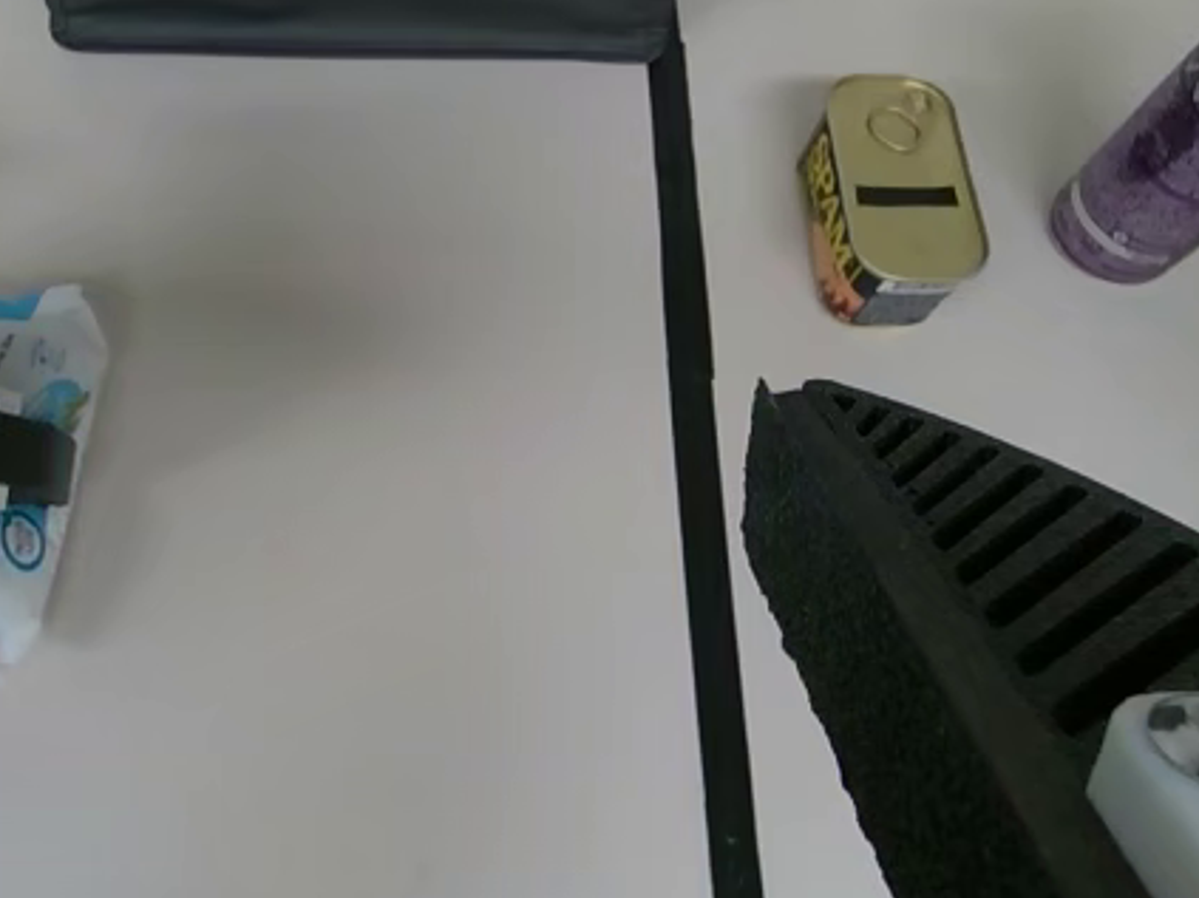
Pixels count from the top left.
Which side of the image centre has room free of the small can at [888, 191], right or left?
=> left
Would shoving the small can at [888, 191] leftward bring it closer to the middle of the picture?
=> yes
